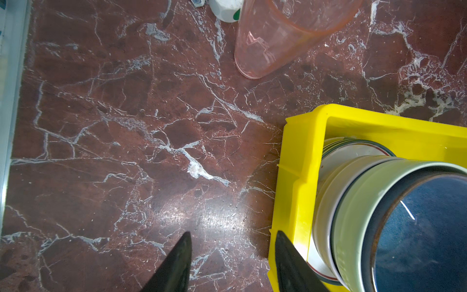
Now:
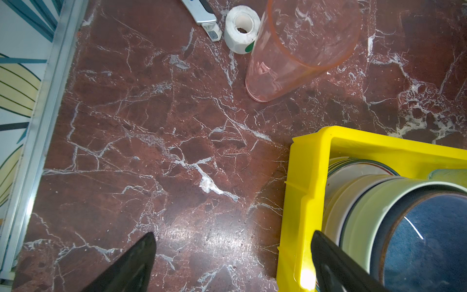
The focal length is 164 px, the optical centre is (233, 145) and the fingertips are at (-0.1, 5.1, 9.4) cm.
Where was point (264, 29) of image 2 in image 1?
out of view
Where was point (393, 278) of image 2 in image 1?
[382, 257]
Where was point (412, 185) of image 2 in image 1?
[411, 167]
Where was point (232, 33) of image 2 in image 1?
out of view
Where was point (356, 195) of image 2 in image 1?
[351, 178]
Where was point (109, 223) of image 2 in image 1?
[93, 212]
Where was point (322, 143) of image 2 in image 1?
[317, 123]
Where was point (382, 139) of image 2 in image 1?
[380, 117]
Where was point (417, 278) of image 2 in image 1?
[406, 256]
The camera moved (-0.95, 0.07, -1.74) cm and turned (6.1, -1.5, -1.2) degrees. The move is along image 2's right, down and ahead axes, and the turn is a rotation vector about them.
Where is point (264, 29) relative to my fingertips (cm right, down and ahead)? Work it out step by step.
Match in image 1: out of view, so can't triangulate
Depth ≈ 14.0 cm
Right of the camera ≈ 2.6 cm
Down from the camera ≈ -9.3 cm
From the fingertips = (right, down, depth) - fingertips = (2.6, -9.3, 14.0) - (-0.1, 5.1, 9.4) = (2.7, -14.4, 4.6) cm
Between the fingers? no
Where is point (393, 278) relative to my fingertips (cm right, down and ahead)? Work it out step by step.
Match in image 1: (382, 257)
Lens distortion: small
With the camera's turn undone = (382, 257) rotated by (-6.1, 1.5, 1.2) degrees = (401, 292)
Shift in y = 292 - 278 = 14 px
Pixels from centre = 292 - 145 = 147 px
Depth = (focal length * move down - pixels from centre * move ahead) / shift = (164 * 0.07 - 147 * (-1.74)) / 14 = (11.48 - (-255.78)) / 14 = 267.26 / 14 = 19.1 cm
Right of the camera ≈ 18.7 cm
Down from the camera ≈ 14.6 cm
From the fingertips = (right, down, depth) - fingertips = (18.7, 14.6, 19.1) - (-0.1, 5.1, 9.4) = (18.8, 9.5, 9.7) cm
Between the fingers? no
